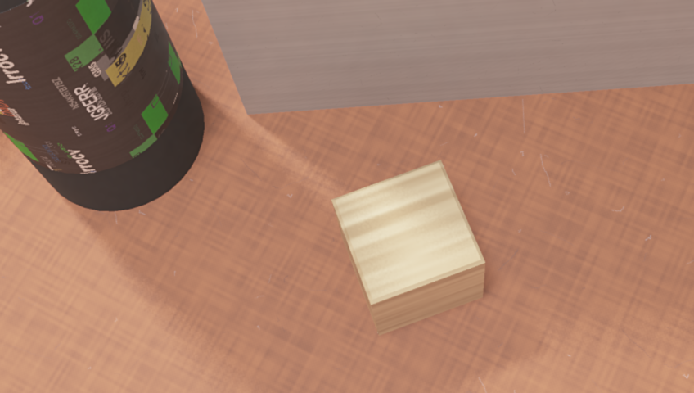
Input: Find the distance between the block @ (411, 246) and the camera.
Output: 14.9 in or so.
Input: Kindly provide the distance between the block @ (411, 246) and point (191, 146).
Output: Looks like 4.6 in.
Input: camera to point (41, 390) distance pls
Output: The camera is 16.4 in from point (41, 390).
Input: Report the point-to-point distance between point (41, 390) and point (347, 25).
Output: Best guess: 7.5 in.
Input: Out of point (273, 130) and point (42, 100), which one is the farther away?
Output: Point (273, 130), by depth.
